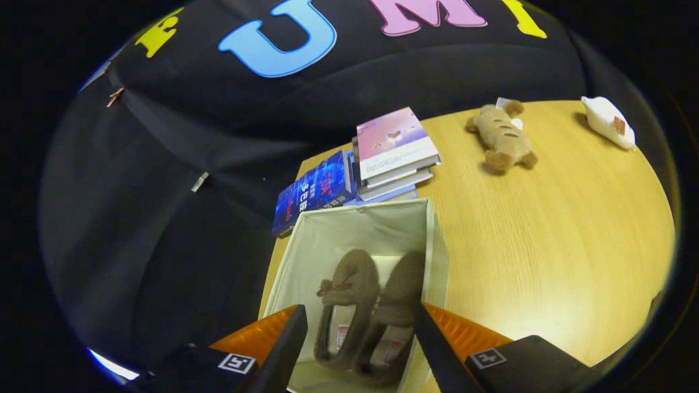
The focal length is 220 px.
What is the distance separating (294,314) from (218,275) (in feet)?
2.73

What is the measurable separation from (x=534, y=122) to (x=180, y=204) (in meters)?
1.25

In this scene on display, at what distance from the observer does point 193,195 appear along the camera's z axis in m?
0.77

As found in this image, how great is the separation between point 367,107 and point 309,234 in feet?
1.78

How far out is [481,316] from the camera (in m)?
0.24

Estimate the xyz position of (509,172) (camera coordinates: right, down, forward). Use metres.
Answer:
(0.329, -0.068, 0.370)

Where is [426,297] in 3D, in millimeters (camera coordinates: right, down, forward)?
(65, 97, 160)

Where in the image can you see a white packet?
(609, 123)

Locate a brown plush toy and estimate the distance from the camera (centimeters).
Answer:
(501, 140), 35.9 centimeters

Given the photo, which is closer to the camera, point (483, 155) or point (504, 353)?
point (504, 353)

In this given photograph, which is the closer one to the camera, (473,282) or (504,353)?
(504,353)

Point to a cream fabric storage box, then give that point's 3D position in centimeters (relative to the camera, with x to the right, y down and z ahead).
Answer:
[321,254], at (-4.6, 10.8, 34.9)

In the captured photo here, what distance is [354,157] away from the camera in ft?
1.78

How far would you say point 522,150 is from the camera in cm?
33.4

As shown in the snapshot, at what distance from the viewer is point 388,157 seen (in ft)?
1.41

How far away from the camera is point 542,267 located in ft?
0.76

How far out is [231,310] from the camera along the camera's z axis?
698mm

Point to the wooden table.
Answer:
(563, 240)

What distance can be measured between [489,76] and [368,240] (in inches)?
27.30

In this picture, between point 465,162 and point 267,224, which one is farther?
point 267,224

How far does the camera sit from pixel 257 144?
0.83m
